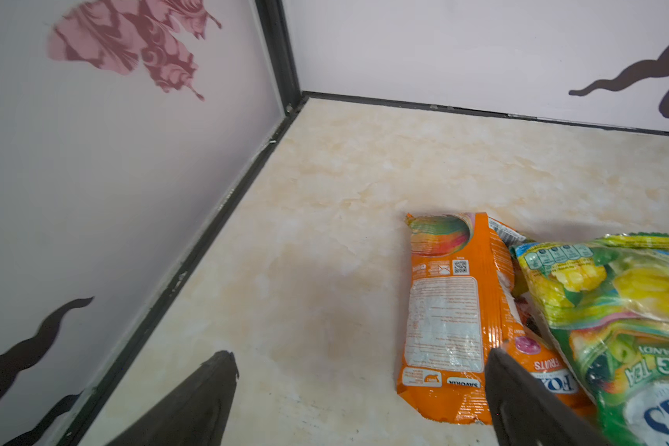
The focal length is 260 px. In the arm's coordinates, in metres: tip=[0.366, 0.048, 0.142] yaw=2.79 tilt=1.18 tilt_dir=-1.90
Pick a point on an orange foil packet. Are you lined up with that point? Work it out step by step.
Orange foil packet: at (448, 318)
Where the gripper would land, going straight down: (364, 413)
Error right in the picture: about 0.066 m
Error up in the picture: about 0.051 m
Picture right, in the arm's axes = (cos(yaw), sin(yaw)) = (cos(2.79), sin(2.79)) = (-0.939, 0.344)
Picture up, in the arm's axes = (-sin(yaw), cos(yaw)) = (-0.344, -0.939)
Move = error right * picture right + error up * picture up = 0.066 * (-0.939, 0.344) + 0.051 * (-0.344, -0.939) = (-0.080, -0.025) m
Target = tip + move = (0.366, 0.048) + (-0.080, -0.025) = (0.286, 0.023) m
Length of the move = sqrt((-0.080)^2 + (-0.025)^2) = 0.084 m
Lined up (within 0.02 m)? 0.084 >= 0.02, so no
